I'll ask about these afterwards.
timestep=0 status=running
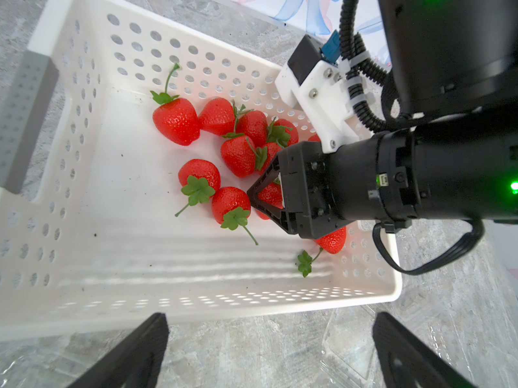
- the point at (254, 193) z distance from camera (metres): 0.219
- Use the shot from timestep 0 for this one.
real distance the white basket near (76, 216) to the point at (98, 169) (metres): 0.043
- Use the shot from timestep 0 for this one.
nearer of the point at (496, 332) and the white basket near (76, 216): white basket near (76, 216)
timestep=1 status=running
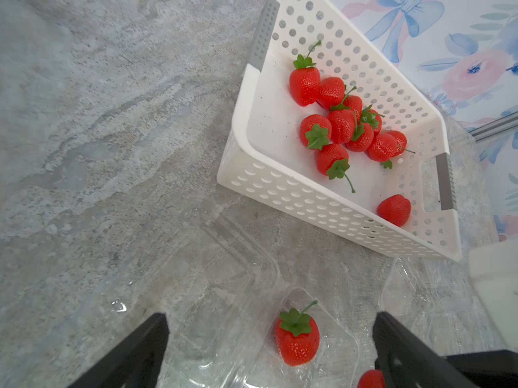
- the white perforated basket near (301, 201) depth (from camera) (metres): 0.189
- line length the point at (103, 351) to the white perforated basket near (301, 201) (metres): 0.172
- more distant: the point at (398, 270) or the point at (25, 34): point at (398, 270)
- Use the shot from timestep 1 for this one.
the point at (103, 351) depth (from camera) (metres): 0.147
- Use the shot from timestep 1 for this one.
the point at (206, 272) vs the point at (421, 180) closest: point at (206, 272)
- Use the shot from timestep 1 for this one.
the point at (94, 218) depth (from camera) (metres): 0.163
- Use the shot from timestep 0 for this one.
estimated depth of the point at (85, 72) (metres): 0.182
